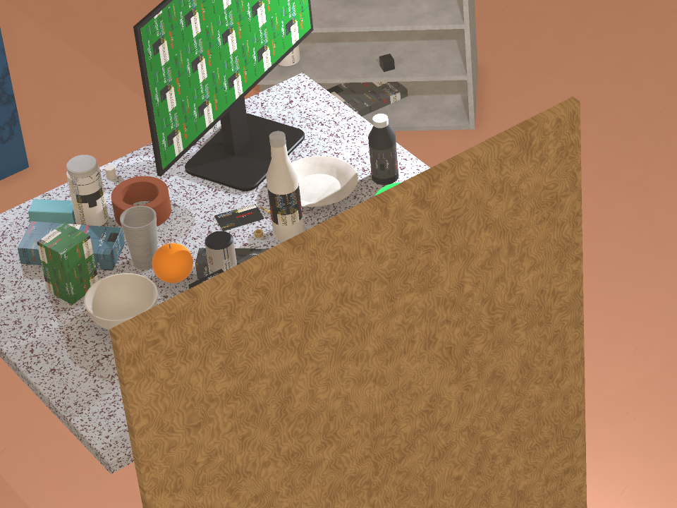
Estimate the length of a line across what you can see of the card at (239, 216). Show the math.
Actual span: about 8.6 cm
Edges: (218, 223), (260, 211)
Span in the image = sqrt((260 - 218)^2 + (223 - 211)^2) = 44 px
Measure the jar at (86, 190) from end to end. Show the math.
Actual span: about 14.1 cm
Edges: (80, 155), (93, 225)
Span in the image = sqrt((93 - 80)^2 + (225 - 155)^2) = 71 px
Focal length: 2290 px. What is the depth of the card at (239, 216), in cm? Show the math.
Distance from the camera = focal length * actual span / span in the image = 2290 * 8.6 / 44 = 447.6 cm
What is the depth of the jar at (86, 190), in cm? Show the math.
Distance from the camera = focal length * actual span / span in the image = 2290 * 14.1 / 71 = 454.8 cm
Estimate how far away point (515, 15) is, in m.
6.48
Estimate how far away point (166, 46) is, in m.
4.25
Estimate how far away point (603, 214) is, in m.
5.75
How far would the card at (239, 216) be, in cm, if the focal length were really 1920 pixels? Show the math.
Distance from the camera = focal length * actual span / span in the image = 1920 * 8.6 / 44 = 375.3 cm
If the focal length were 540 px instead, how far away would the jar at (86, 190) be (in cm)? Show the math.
Distance from the camera = focal length * actual span / span in the image = 540 * 14.1 / 71 = 107.2 cm
